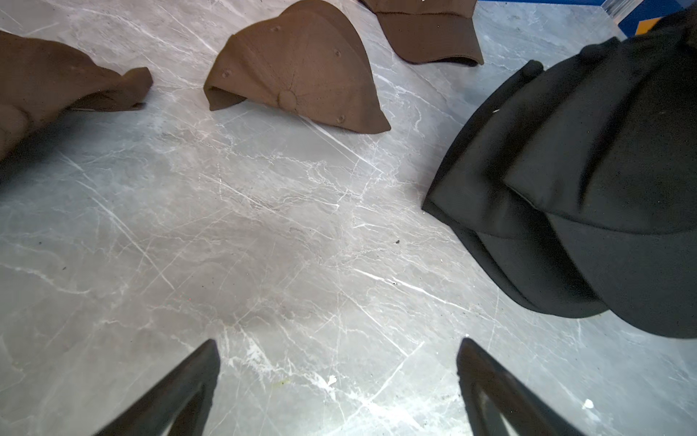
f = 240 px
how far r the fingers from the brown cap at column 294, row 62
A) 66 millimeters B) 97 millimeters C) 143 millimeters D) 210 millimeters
D
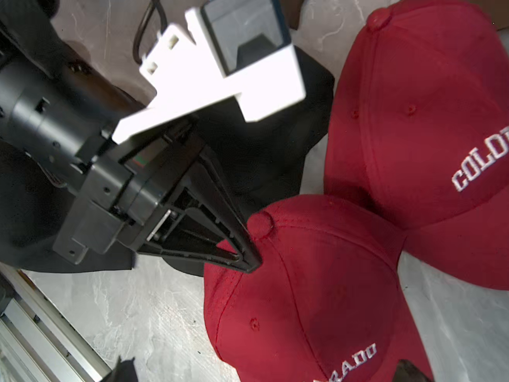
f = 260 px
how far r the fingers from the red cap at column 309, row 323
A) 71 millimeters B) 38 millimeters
A
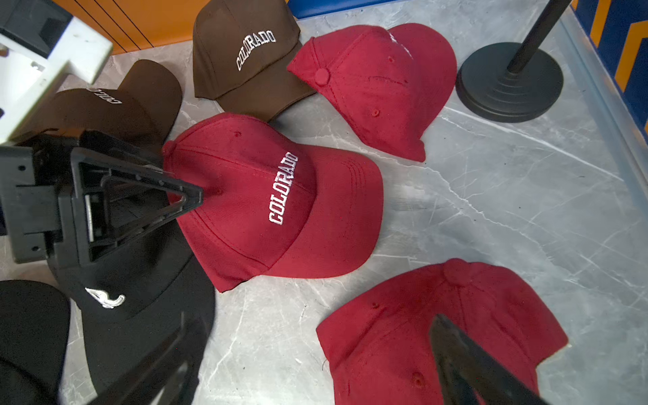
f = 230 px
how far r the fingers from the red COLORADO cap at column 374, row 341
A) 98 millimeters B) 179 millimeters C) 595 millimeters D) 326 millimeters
A
